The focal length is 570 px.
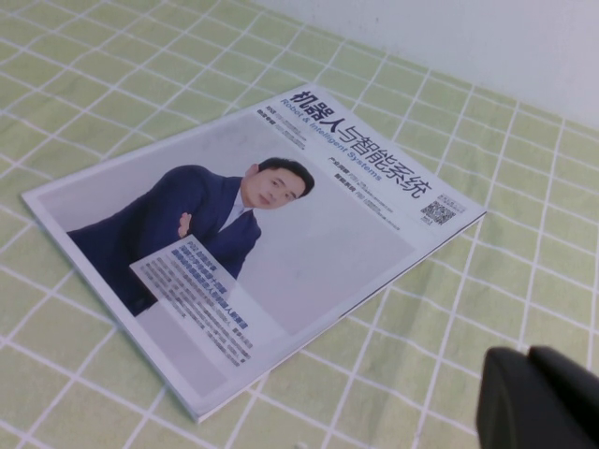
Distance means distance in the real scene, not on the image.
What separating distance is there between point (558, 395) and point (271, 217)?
34.8 cm

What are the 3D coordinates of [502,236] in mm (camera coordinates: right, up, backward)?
(166, 0, -464)

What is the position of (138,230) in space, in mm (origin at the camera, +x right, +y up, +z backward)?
(-113, 4, -404)

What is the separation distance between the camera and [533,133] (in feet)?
1.850

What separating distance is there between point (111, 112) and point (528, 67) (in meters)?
0.399

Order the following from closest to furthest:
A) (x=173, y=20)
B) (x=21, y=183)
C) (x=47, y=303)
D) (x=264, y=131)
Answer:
(x=47, y=303), (x=21, y=183), (x=264, y=131), (x=173, y=20)

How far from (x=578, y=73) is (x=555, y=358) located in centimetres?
52.6

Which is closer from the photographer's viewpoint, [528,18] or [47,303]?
[47,303]

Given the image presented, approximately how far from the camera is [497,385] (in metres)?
0.106

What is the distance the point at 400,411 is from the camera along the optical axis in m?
0.350

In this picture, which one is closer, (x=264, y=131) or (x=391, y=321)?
(x=391, y=321)

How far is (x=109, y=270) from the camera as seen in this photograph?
14.90 inches

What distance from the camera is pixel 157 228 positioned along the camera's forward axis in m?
0.408

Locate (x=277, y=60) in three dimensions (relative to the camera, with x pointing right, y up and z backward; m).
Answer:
(-0.020, 0.178, -0.575)

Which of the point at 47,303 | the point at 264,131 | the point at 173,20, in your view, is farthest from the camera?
the point at 173,20

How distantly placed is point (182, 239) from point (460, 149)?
0.911 ft

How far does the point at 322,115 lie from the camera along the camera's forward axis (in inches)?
20.78

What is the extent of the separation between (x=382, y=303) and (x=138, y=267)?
17.0 cm

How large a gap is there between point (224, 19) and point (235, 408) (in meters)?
0.433

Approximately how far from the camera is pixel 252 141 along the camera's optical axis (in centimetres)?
48.6

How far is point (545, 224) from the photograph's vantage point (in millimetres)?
482

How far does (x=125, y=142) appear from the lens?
18.12 inches

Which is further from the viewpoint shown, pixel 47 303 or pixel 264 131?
pixel 264 131
